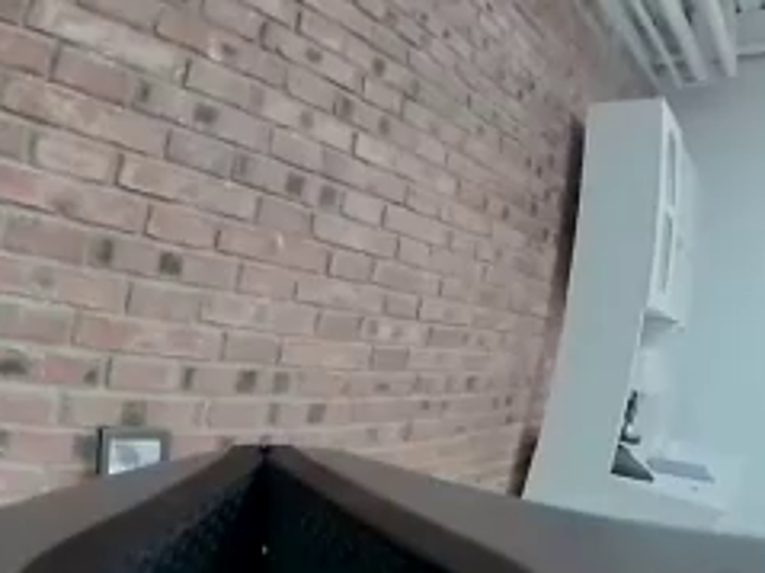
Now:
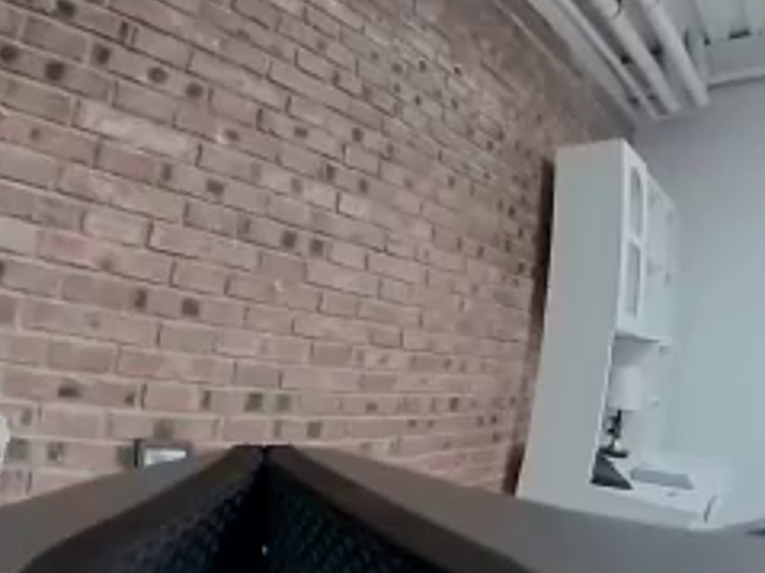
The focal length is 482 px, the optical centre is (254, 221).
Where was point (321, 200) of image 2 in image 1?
[335, 139]
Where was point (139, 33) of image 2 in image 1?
out of view
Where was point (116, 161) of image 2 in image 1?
[80, 74]
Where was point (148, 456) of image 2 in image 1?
[114, 447]
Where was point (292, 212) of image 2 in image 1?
[300, 152]
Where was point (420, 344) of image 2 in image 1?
[438, 315]
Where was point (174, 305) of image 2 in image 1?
[149, 260]
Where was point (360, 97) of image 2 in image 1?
[383, 22]
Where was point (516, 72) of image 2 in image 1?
[548, 17]
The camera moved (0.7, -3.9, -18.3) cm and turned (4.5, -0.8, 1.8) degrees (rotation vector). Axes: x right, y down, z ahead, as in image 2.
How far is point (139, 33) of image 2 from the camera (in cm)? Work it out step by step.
In image 1: out of view, so can't triangulate
Estimated depth: about 83.7 cm
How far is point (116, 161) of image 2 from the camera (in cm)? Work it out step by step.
In image 1: (80, 74)
Lens distortion: too large to triangulate
Estimated depth: about 81.1 cm
